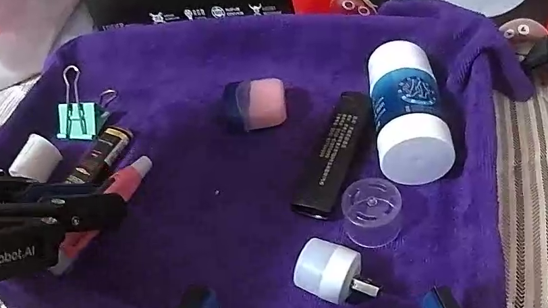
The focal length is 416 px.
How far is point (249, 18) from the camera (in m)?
0.259
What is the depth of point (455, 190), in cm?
19.2
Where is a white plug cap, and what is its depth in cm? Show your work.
Location: (328, 270)
Edge pixels: (296, 260), (378, 288)
Size in pixels = sqrt((378 - 296)**2 + (288 - 260)**2) = 87 px
Physical size ~ 3.4 cm
Depth = focal length * physical size / size in pixels = 416 * 3.4 / 87 = 16.3 cm
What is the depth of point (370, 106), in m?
0.225
